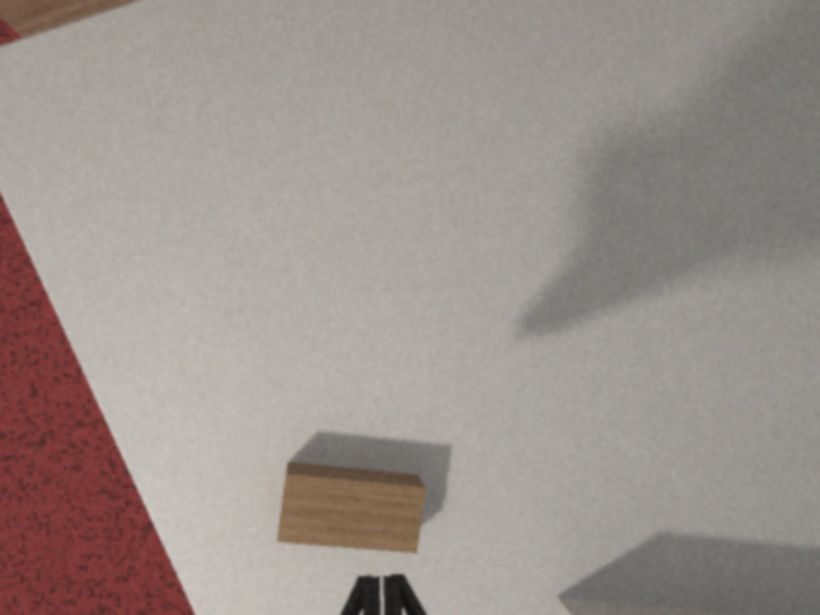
How far off is the block @ (351, 507) from the hand's fingertips? Use inches. Just the number.
Answer: 2.3
Depth of the point at (433, 554) from the viewer? Use inches. Just the number.
Answer: 8.4
Relative to the gripper, how far over to the left or right is the point at (619, 425)? Use inches.
Answer: right 4.2
Report the depth value at the point at (304, 491). Use inches. Just the number.
Answer: 7.5
Left or right of the gripper: the point at (433, 554)?
Answer: right
Do we move right or left to line up with the point at (304, 491)?
Answer: left
